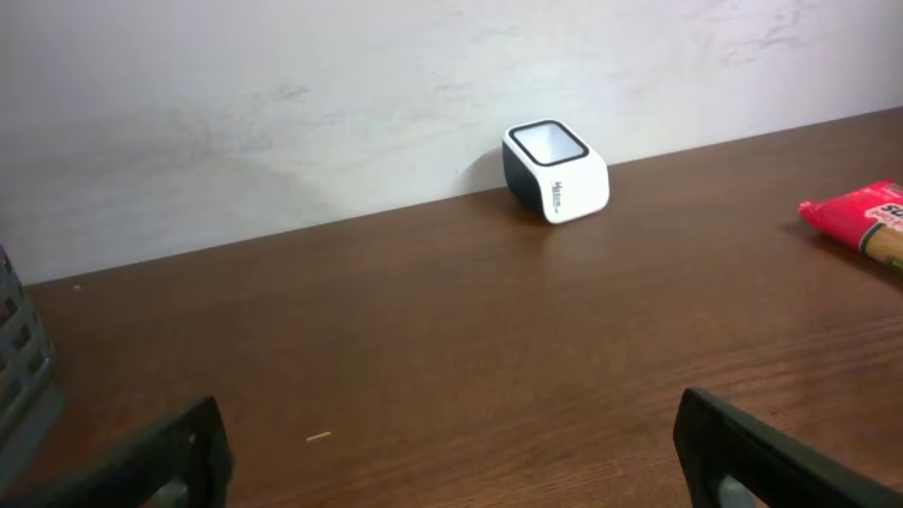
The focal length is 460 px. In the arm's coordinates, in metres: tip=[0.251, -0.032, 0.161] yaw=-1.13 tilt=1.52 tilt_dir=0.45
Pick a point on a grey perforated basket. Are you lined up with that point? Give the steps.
Grey perforated basket: at (30, 394)
Going straight down, the gripper lands: below the picture
Offset right in the picture ≈ -0.326 m
Offset up in the picture ≈ 0.171 m
Picture right, in the arm's axes = (cos(yaw), sin(yaw)) = (cos(-1.13), sin(-1.13)) = (0.427, -0.904)
Picture up, in the arm's axes = (-sin(yaw), cos(yaw)) = (0.904, 0.427)
Move = offset right × picture right + offset up × picture up = -0.326 × (0.427, -0.904) + 0.171 × (0.904, 0.427) = (0.015, 0.368) m
Goal = tip + move = (0.251, -0.032) + (0.015, 0.368) = (0.266, 0.336) m
Length of the move = √(0.015² + 0.368²) = 0.368 m
Lined up (within 0.02 m)? 0.368 ≥ 0.02, so no
